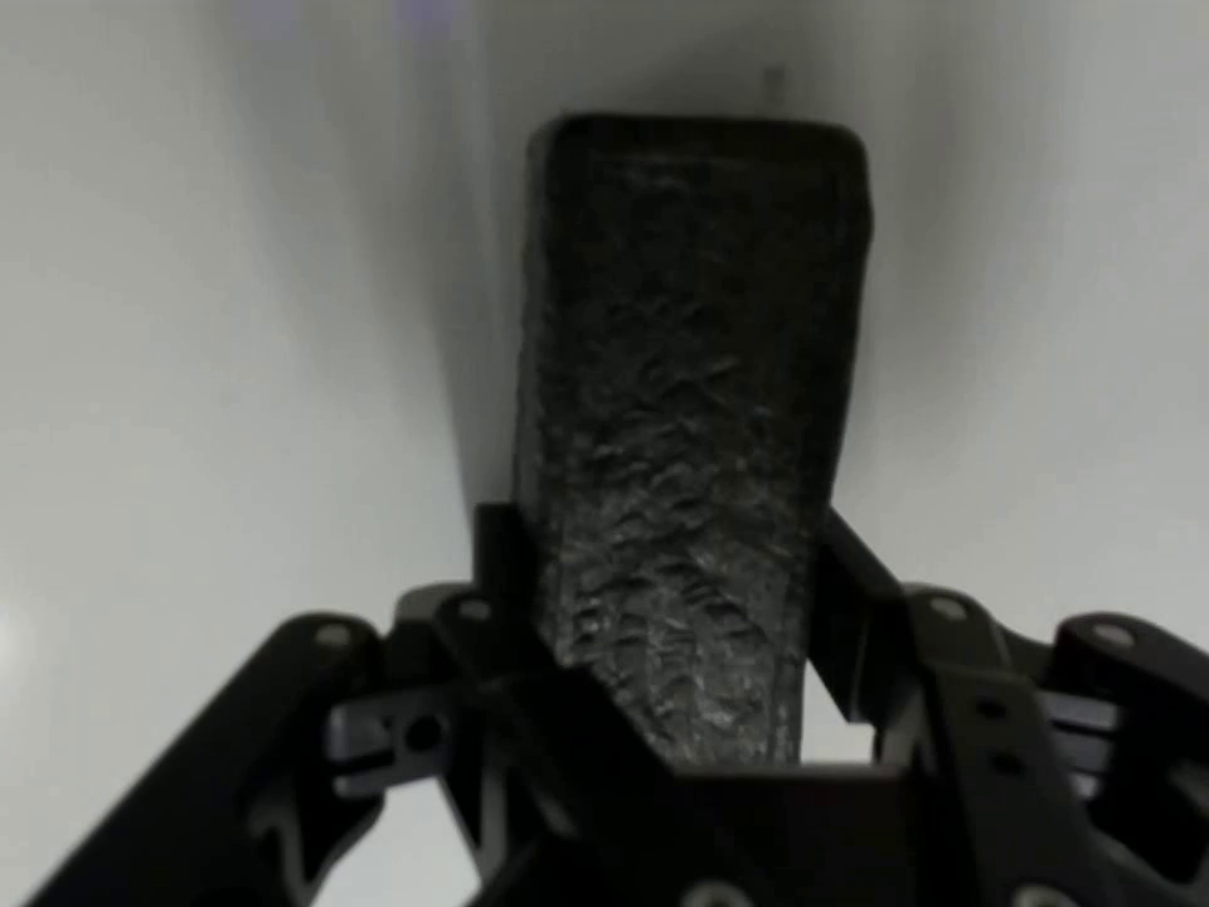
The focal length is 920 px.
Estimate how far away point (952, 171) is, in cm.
17.1
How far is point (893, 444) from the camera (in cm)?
18.4
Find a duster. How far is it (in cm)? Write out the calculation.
Location: (693, 379)
Endpoints: (516, 430), (838, 449)
Size in the image = sqrt((838 - 516)^2 + (449 - 430)^2) = 323 px
Real size ≈ 4.9 cm
Depth = focal length * real size / size in the image = 920 * 4.9 / 323 = 14.0 cm
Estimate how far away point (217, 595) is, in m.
0.187
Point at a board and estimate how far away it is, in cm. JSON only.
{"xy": [45, 314], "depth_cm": 17.0}
